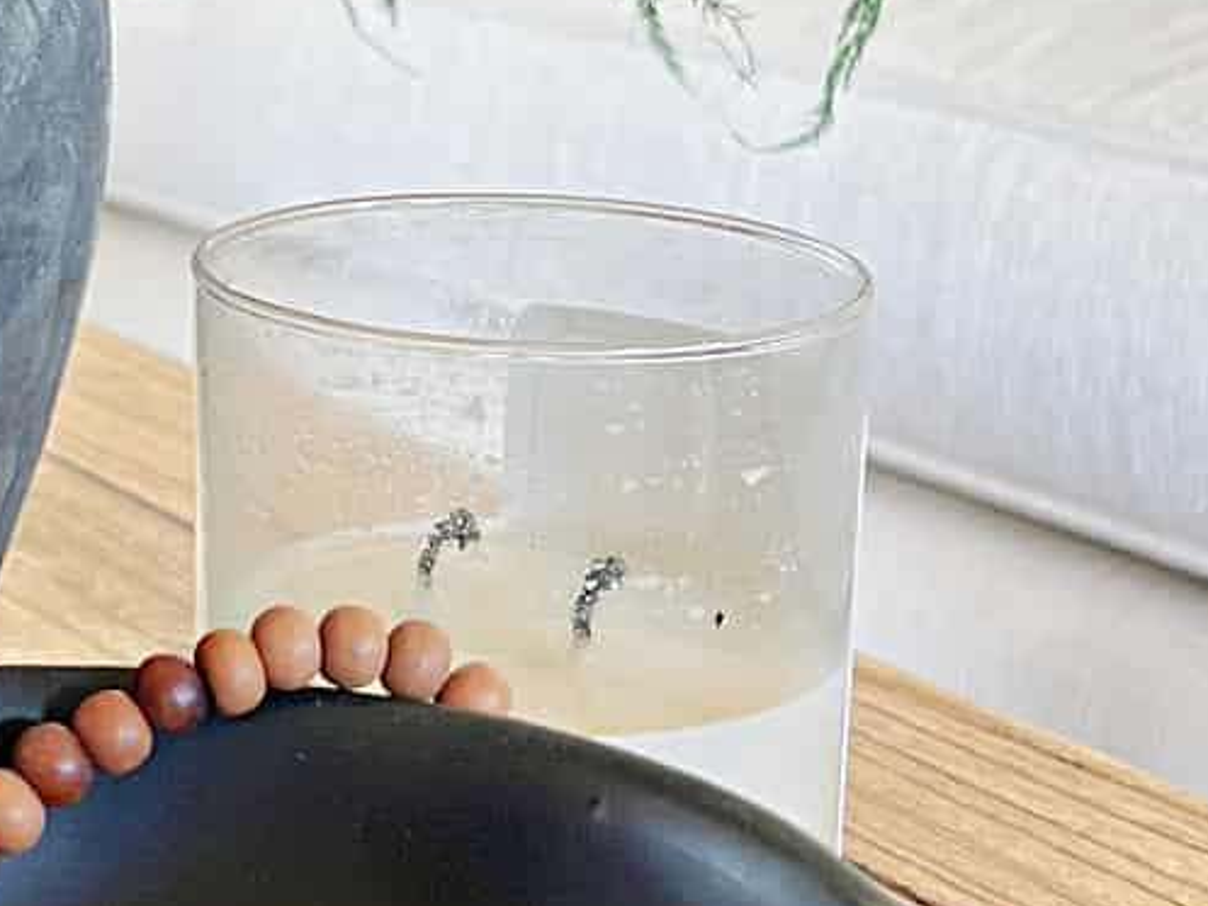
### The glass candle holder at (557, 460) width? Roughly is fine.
Looks like 8cm.

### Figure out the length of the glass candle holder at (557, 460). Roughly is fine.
I'd say 12cm.

